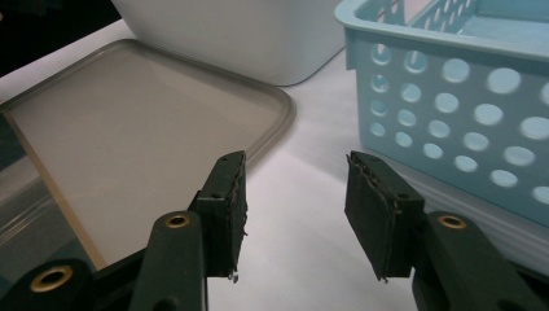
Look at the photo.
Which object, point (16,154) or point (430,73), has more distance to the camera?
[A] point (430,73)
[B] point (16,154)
[B]
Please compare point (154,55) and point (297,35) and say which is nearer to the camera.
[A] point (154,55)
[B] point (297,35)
[B]
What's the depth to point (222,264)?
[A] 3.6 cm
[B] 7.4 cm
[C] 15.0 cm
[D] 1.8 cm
[B]
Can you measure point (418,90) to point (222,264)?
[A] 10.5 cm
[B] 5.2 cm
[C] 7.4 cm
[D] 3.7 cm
[A]
